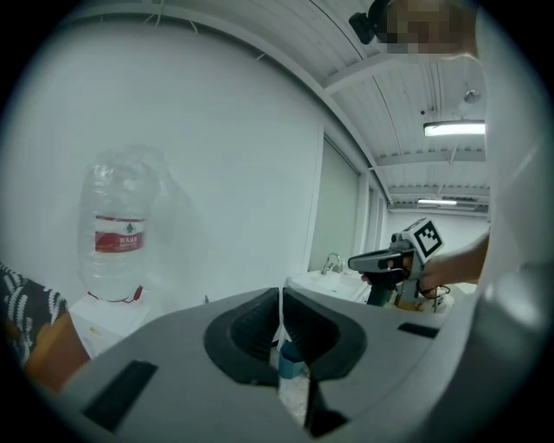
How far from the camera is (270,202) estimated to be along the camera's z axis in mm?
919

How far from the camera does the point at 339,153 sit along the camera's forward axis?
1.776 meters

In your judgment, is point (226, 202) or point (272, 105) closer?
point (226, 202)

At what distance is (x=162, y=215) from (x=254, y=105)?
0.955 meters

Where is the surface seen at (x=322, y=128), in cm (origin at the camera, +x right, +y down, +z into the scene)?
(48.3, -107.1, 127.0)

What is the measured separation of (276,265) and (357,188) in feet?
7.229

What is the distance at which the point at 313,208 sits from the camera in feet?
3.985

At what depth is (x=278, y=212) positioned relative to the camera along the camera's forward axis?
0.965 meters

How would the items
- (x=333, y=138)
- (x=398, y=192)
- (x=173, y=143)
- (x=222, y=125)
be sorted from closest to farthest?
(x=173, y=143) < (x=222, y=125) < (x=333, y=138) < (x=398, y=192)

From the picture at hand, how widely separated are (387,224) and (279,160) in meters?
4.897

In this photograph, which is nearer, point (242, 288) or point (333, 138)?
point (242, 288)

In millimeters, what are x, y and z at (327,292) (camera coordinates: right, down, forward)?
(368, 550, 910)

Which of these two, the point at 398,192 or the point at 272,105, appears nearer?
the point at 272,105

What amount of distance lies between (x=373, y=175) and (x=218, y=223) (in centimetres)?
317.4

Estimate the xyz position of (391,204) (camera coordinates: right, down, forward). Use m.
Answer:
(3.919, -0.616, 3.768)

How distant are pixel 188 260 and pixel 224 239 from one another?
0.240 meters

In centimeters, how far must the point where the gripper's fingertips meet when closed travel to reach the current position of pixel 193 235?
70.8

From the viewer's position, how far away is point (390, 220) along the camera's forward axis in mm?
3884

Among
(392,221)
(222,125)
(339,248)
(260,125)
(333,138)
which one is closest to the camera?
(222,125)

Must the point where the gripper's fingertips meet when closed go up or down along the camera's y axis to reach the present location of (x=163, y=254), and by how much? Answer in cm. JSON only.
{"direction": "down", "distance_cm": 11.7}

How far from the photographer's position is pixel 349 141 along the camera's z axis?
168.1cm

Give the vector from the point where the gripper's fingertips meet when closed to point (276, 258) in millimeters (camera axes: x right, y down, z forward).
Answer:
(-35, 225, 873)

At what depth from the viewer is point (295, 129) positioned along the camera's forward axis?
102.3 centimetres

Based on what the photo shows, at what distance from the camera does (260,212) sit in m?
0.879

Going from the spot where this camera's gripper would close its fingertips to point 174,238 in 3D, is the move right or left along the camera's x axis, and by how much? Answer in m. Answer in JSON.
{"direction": "left", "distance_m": 0.558}

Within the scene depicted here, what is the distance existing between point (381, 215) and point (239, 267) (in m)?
4.071

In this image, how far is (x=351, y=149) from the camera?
172.2cm
